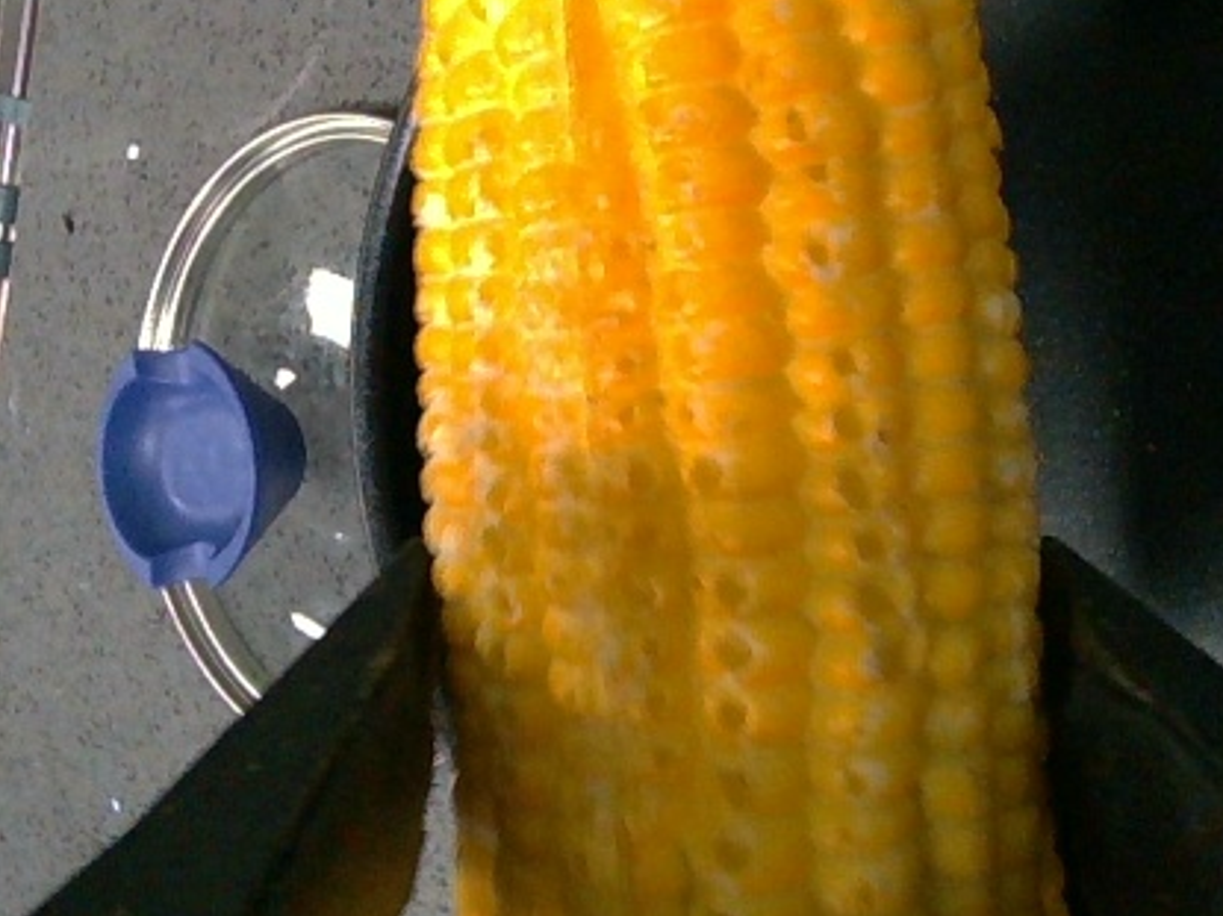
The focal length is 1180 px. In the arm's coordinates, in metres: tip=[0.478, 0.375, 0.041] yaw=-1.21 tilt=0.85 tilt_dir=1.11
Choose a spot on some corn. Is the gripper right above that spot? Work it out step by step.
Corn: pixel (714, 322)
Spot straight below the gripper: (703, 566)
Gap right in the picture ≈ 0.014 m
Gap up in the picture ≈ 0.019 m
Picture right, in the arm's axes = (cos(yaw), sin(yaw)) = (cos(-1.21), sin(-1.21)) = (0.353, -0.936)
Picture up, in the arm's axes = (-sin(yaw), cos(yaw)) = (0.936, 0.353)
Move = gap right × picture right + gap up × picture up = 0.014 × (0.353, -0.936) + 0.019 × (0.936, 0.353) = (0.023, -0.006) m
New position = tip + move = (0.478, 0.375) + (0.023, -0.006) = (0.501, 0.369) m
Length of the move = √(0.023² + (-0.006)²) = 0.024 m
Lined up (within 0.02 m)? 0.024 ≥ 0.02, so no
